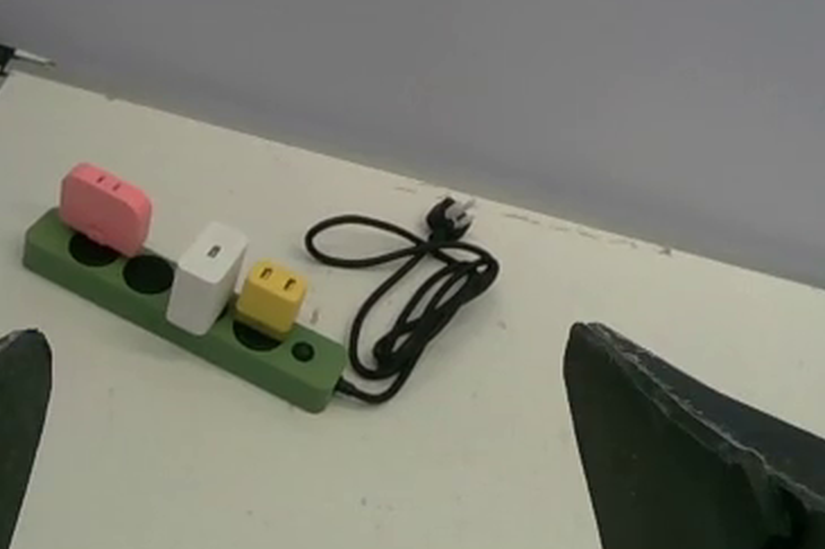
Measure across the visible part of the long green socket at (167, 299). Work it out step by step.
Real size ≈ 24.7 cm
Endpoints: (27, 230), (335, 383)
Apparent size = √((335 − 27)² + (383 − 230)²) = 344 px
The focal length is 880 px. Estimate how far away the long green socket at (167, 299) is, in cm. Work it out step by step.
Depth = focal length × real size / apparent size = 880 × 24.7 / 344 = 63.2 cm
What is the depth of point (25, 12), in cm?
81.6
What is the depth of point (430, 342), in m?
0.70
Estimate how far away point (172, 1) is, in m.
0.80
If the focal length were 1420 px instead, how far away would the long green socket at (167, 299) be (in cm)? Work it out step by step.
Depth = focal length × real size / apparent size = 1420 × 24.7 / 344 = 102.0 cm
